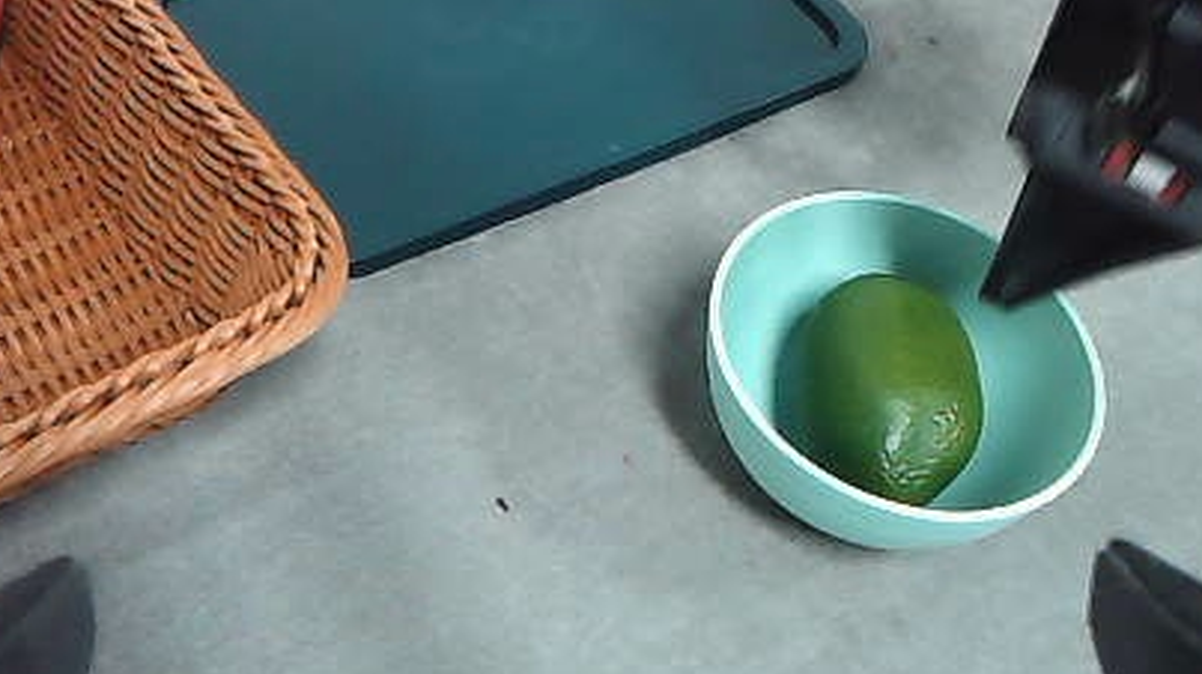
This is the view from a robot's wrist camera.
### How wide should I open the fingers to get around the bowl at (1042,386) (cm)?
12.1 centimetres.

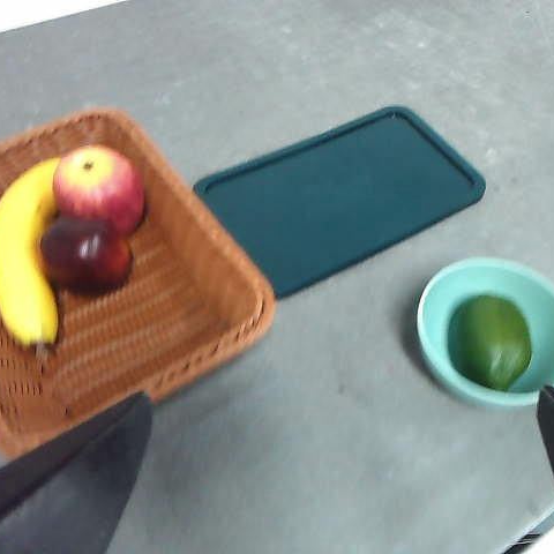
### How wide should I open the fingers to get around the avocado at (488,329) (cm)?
6.6 centimetres.

